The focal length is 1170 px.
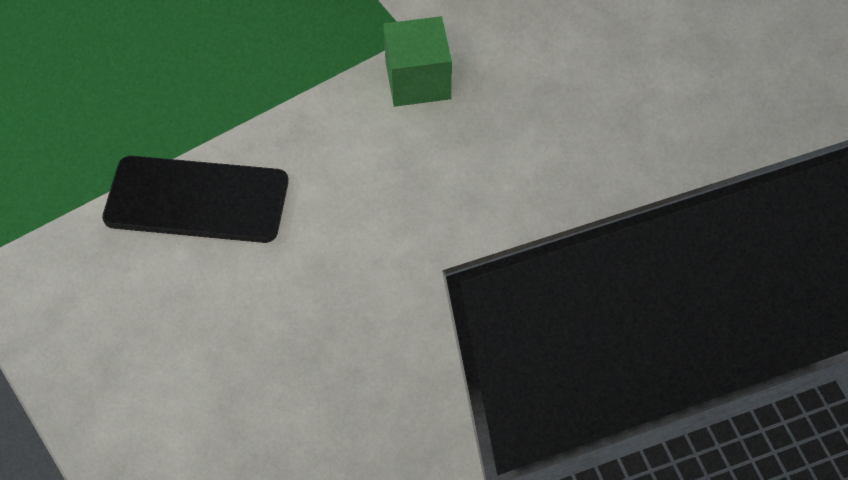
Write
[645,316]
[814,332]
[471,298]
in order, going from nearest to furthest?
[471,298] < [645,316] < [814,332]

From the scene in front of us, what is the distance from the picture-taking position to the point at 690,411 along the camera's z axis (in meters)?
0.91

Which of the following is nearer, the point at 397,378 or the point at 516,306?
the point at 516,306

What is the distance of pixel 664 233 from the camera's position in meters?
0.82

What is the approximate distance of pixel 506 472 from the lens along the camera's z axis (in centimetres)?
88.5

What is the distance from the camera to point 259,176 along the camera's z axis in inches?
41.00

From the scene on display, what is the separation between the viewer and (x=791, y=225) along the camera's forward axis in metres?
0.86

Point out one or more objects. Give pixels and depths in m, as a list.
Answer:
- cube (418,61): 1.049 m

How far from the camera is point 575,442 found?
0.89m

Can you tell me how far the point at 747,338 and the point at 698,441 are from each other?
88mm

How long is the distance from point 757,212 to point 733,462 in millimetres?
197

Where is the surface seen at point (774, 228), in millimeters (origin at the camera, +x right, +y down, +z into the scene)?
(255, -8, 853)

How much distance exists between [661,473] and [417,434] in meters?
0.19

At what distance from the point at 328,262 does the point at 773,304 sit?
367mm

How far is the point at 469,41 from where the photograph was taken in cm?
113.1

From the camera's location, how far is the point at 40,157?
1.06m

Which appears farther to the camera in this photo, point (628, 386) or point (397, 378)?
point (397, 378)

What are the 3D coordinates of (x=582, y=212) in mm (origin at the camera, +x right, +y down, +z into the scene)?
(139, -24, 1028)
